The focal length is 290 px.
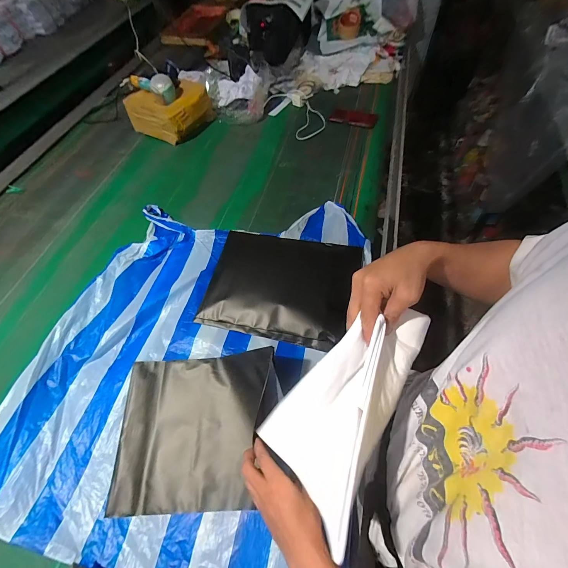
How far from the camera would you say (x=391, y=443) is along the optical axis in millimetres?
397

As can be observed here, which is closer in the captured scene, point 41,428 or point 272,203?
point 41,428

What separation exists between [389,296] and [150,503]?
0.520 metres

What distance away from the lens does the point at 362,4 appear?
1.174 meters

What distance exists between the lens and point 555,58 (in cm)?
103.1

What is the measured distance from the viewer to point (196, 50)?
1316 millimetres

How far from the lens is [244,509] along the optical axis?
46.2 centimetres

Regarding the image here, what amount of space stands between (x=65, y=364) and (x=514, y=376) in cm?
73.5

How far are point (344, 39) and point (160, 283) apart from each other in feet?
3.806

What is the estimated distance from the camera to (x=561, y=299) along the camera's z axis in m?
0.224

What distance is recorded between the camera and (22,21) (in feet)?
4.930

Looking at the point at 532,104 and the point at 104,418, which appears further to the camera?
the point at 532,104

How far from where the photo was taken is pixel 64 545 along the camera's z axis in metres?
0.447

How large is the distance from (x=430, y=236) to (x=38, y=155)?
204.7 centimetres

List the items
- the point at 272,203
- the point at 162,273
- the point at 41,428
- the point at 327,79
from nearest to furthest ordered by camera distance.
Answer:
the point at 41,428
the point at 162,273
the point at 272,203
the point at 327,79

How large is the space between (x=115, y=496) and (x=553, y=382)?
2.041 feet

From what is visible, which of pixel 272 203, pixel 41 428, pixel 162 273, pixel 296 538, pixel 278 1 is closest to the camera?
pixel 296 538

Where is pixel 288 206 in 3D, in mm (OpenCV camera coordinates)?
(14, -235, 870)

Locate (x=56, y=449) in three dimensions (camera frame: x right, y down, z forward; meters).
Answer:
(-0.417, 0.305, 0.519)

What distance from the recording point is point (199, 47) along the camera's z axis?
130.9 cm

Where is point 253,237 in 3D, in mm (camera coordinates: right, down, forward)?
(-79, -121, 748)

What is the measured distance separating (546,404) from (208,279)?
626mm

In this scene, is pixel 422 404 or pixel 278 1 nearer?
pixel 422 404
